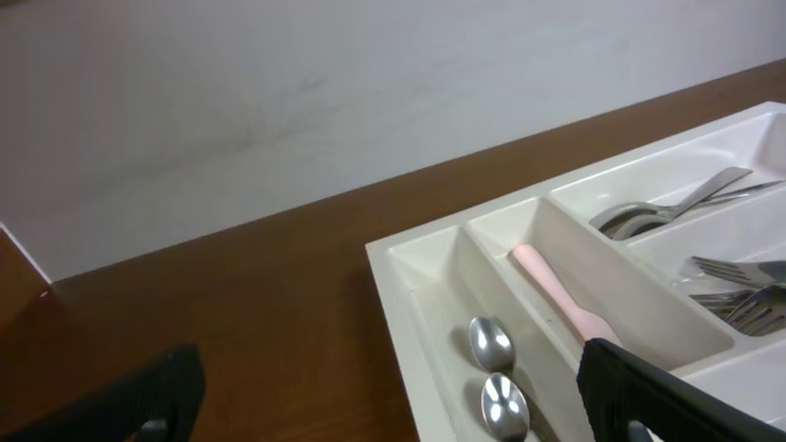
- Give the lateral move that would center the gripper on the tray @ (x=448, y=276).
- 0.051 m right
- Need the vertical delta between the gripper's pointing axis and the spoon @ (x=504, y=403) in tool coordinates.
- 0.123 m down
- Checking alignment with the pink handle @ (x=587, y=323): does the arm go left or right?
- right
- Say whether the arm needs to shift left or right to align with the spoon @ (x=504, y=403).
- right
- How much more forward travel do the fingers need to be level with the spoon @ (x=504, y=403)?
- ~0.090 m
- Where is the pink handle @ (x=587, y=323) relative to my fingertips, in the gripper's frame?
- 0.142 m right, 0.123 m down and 0.158 m forward
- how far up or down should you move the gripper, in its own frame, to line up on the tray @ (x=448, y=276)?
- 0.139 m down
